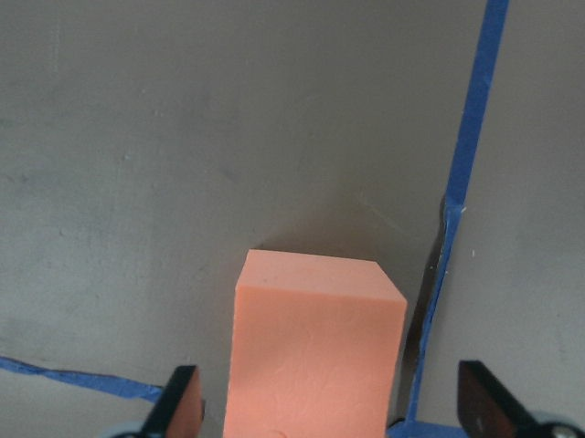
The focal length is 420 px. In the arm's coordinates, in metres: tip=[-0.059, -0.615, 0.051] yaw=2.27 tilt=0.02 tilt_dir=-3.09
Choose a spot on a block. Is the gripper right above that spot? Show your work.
Block: pixel (315, 357)
Where the gripper would land: (325, 373)
Gap right in the image ≈ -0.004 m
Gap up in the image ≈ 0.010 m
Image right, in the arm's axes = (cos(yaw), sin(yaw)) = (cos(2.27), sin(2.27)) = (-0.644, 0.765)
Image up, in the arm's axes = (-sin(yaw), cos(yaw)) = (-0.765, -0.644)
Move = gap right × image right + gap up × image up = -0.004 × (-0.644, 0.765) + 0.010 × (-0.765, -0.644) = (-0.005, -0.010) m
Target = tip + move = (-0.059, -0.615) + (-0.005, -0.010) = (-0.064, -0.625) m
Length of the move = √((-0.005)² + (-0.010)²) = 0.011 m
Lined up (within 0.02 m)? 0.011 < 0.02, so yes
